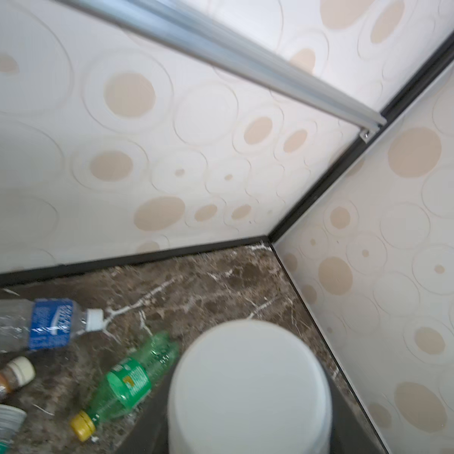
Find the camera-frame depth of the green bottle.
0.357 meters
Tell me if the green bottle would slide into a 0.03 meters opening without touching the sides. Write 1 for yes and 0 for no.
0
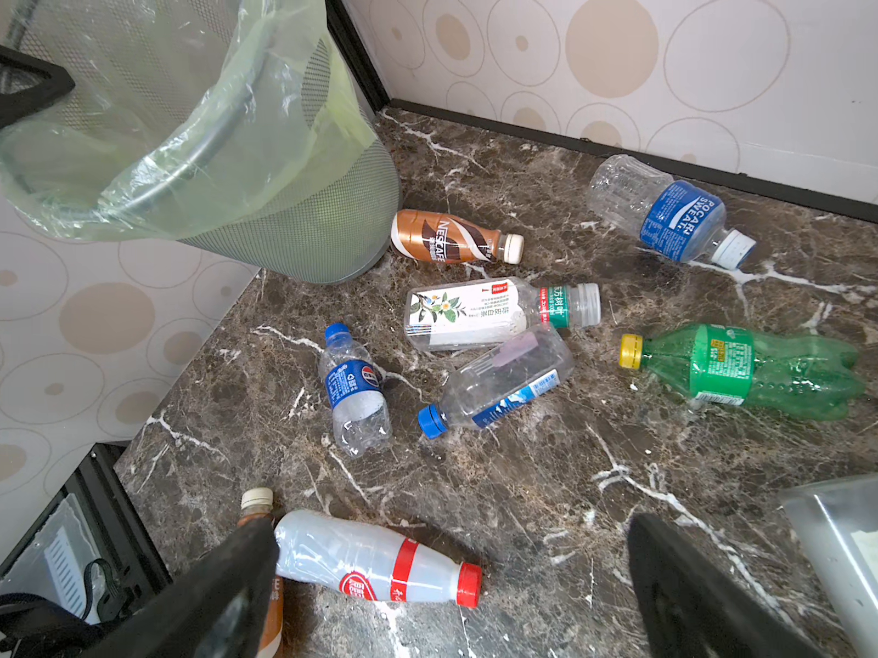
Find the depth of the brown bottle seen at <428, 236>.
0.445 meters
